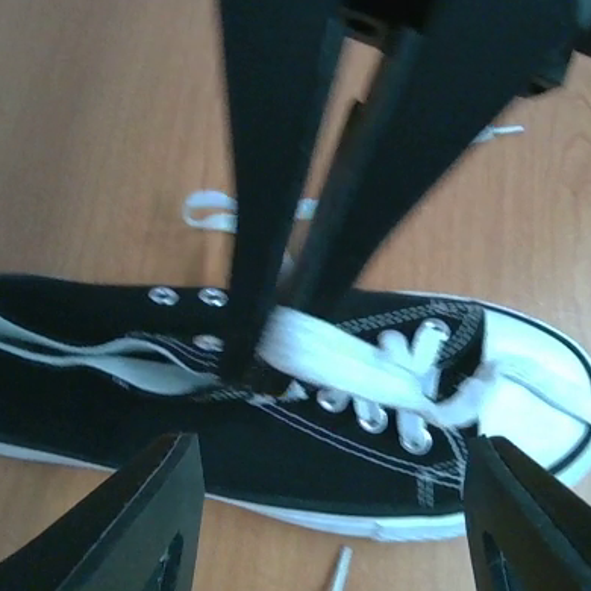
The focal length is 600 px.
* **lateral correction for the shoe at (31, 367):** left
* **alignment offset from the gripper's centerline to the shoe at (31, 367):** 10 cm to the left, 4 cm down
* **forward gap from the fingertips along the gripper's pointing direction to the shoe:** 8 cm
